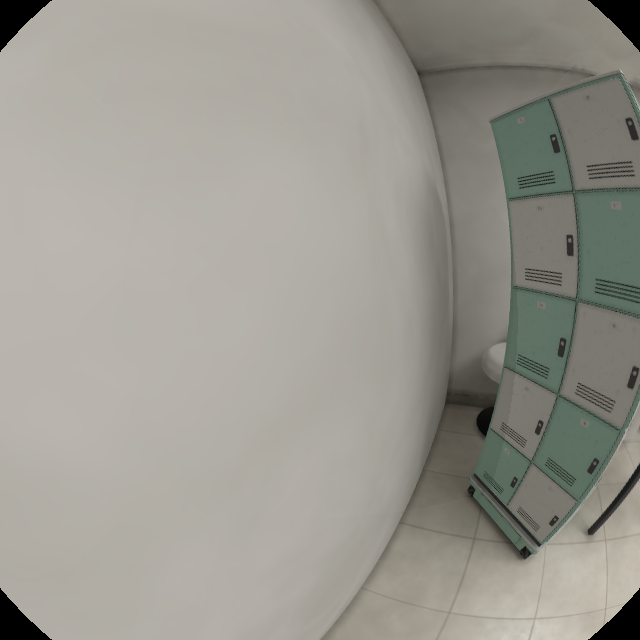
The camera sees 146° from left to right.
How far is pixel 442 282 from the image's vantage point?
3.518 feet

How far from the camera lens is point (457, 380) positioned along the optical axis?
1767 millimetres

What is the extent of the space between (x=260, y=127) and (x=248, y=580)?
456 mm

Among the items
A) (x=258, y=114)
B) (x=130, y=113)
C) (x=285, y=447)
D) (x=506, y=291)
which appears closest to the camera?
(x=130, y=113)

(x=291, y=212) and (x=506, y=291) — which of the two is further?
(x=506, y=291)

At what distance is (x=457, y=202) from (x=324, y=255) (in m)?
1.68

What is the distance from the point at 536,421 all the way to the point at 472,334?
112.1 centimetres

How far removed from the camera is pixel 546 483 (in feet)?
1.61

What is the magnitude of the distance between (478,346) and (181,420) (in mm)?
1953

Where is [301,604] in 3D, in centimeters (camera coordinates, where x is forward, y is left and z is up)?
(25.4, 3.5, -54.2)

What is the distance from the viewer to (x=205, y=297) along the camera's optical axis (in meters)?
0.15

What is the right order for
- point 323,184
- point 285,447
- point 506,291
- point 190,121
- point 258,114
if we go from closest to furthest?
1. point 190,121
2. point 258,114
3. point 285,447
4. point 323,184
5. point 506,291

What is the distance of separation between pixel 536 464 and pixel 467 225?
1.49m

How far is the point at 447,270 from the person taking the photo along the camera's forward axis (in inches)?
50.23

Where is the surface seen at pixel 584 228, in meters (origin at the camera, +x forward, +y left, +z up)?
(0.365, -0.698, 0.241)

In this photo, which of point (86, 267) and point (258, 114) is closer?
point (86, 267)

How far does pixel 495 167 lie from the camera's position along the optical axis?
1.19 metres

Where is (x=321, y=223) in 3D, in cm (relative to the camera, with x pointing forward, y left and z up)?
(24.7, -0.2, 10.0)

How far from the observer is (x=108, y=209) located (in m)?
0.09

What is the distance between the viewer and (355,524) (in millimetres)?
404

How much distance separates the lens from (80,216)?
7.6cm

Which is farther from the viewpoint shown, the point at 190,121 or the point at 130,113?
the point at 190,121

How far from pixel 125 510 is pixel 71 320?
118mm
